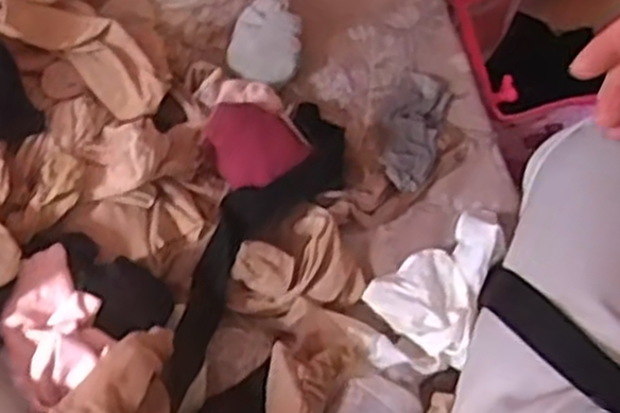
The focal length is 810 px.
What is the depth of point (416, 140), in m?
0.66
